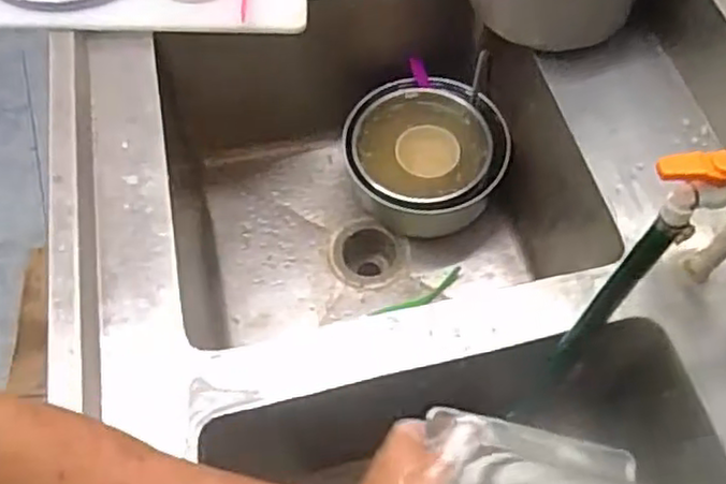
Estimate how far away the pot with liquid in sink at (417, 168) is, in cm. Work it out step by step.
Edges: (342, 153), (512, 153)
Actual size ~ 25.6 cm
Size in the image = 512 - 342 = 170 px
Focal length ~ 720 px
Depth = focal length * actual size / size in the image = 720 * 25.6 / 170 = 108.4 cm
